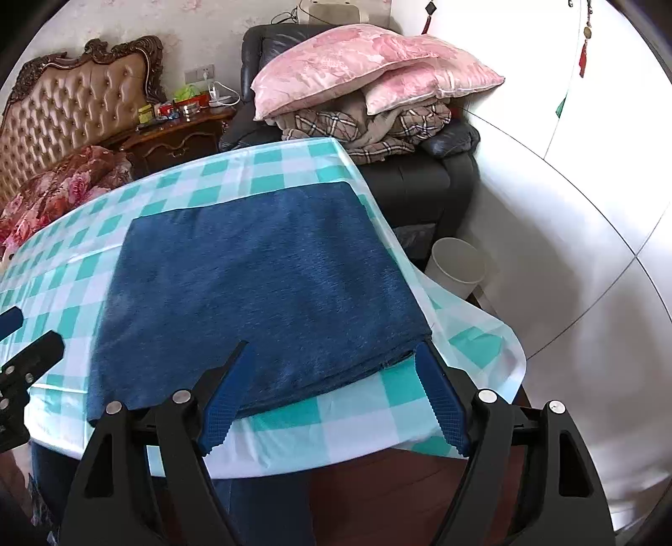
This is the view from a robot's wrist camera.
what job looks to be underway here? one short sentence It looks like a piece of clothing or cloth is being folded on the table.
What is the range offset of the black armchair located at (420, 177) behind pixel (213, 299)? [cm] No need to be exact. My estimate is 54 cm.
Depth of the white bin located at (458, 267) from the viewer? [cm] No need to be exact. The camera is 92 cm from the white bin located at (458, 267).
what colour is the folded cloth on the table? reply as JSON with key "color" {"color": "dark blue"}
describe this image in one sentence A pair of black grippers reaches over a table in a bedroom, with a piece of folded fabric on a checked cover and an armchair piled with pillows behind it.
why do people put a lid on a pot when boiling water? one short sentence A lid traps heat so the water boils faster.
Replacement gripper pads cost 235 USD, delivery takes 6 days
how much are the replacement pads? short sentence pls The replacement gripper pads cost 235 USD.
